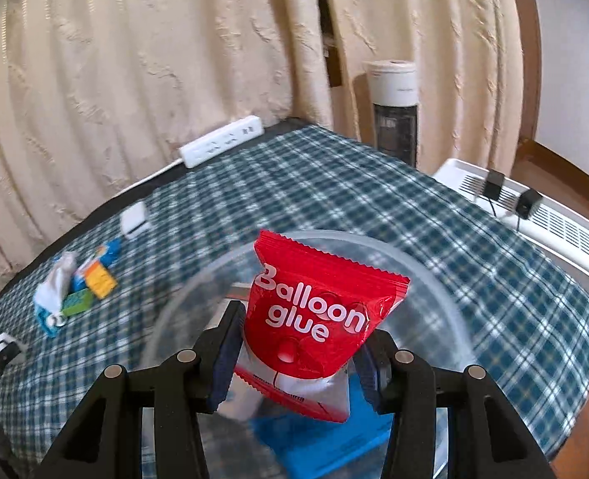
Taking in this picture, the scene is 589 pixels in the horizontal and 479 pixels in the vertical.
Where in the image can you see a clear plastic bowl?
[427,277]

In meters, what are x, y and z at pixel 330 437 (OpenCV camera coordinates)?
(0.020, 0.110, 0.111)

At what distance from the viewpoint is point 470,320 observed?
158mm

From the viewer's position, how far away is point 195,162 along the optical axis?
1.629ft

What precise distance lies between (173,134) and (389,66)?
486mm

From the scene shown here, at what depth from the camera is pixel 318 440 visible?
4.36 inches

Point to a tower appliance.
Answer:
(394, 107)

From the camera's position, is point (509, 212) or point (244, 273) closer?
point (244, 273)

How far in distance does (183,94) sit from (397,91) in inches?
17.97

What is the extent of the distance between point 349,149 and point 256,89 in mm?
271

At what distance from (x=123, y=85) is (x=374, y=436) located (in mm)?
619

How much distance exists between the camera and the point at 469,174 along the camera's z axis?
1.619 ft

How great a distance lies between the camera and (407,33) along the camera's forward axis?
0.427m

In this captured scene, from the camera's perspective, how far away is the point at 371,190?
0.300m

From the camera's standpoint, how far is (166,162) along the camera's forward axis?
51.1 cm

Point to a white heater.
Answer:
(544, 215)

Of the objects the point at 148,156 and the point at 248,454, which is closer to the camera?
the point at 248,454

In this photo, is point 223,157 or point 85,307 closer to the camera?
point 85,307

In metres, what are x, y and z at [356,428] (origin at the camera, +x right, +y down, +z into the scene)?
(0.035, 0.105, 0.112)

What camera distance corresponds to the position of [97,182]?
1.459 feet
